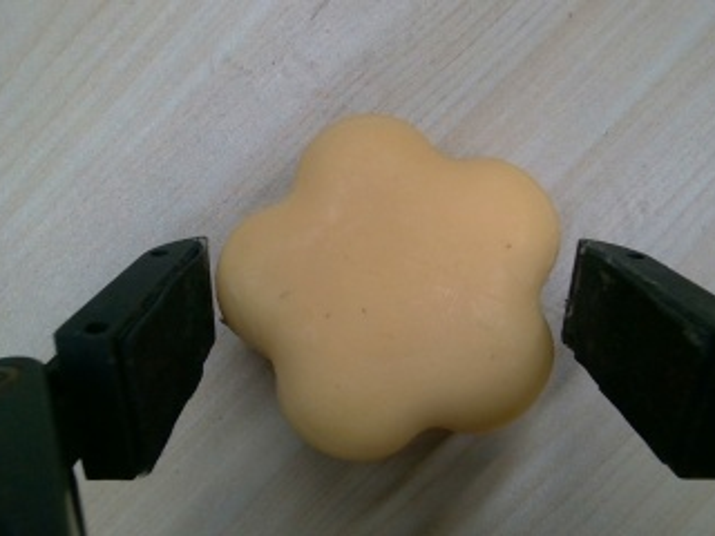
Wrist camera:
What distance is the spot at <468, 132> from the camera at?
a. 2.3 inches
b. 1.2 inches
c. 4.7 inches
c. 4.7 inches
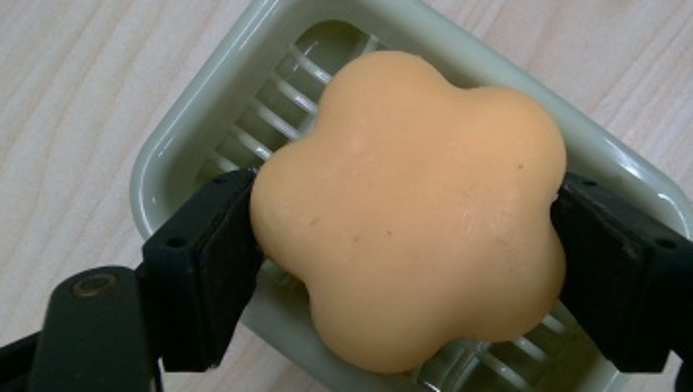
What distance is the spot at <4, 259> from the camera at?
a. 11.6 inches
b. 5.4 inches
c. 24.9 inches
b. 5.4 inches
